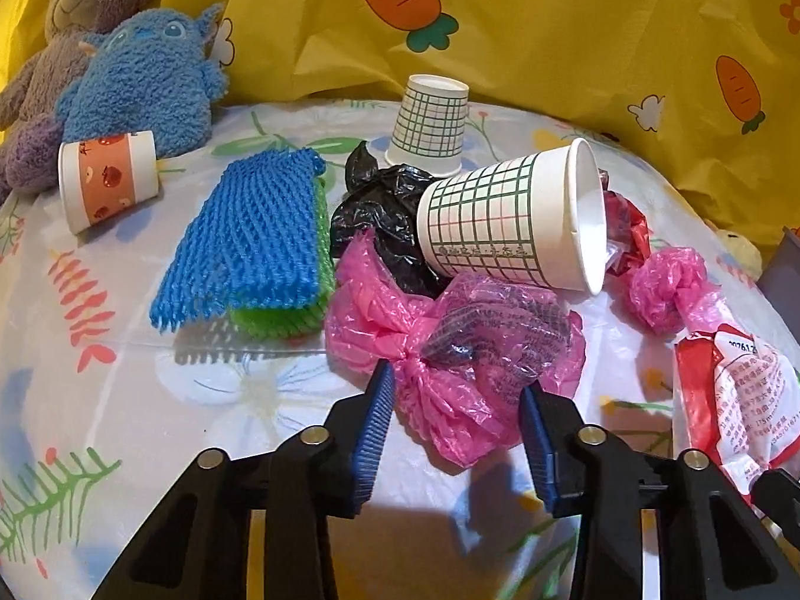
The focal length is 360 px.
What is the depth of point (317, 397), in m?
0.139
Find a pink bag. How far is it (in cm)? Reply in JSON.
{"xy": [466, 351], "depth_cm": 11.5}
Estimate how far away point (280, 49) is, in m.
0.269
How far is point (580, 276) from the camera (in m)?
0.121
